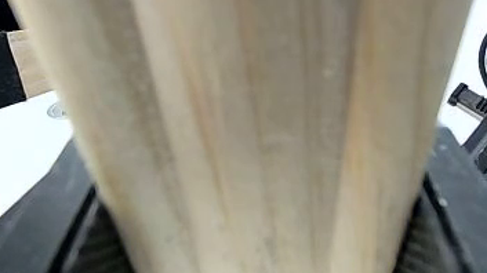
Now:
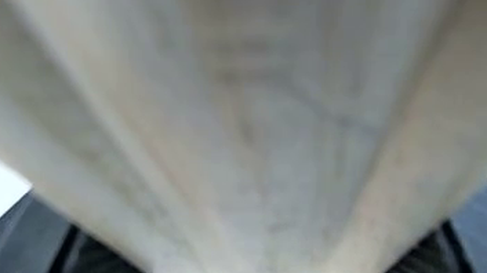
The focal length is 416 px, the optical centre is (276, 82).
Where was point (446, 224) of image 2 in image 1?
on the gripper
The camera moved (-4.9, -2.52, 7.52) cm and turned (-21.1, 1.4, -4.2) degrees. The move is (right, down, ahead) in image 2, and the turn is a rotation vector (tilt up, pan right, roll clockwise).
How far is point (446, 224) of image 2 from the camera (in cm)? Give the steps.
In image 1: it moves with the camera, so can't triangulate
Depth by eye ≈ 6.0 cm
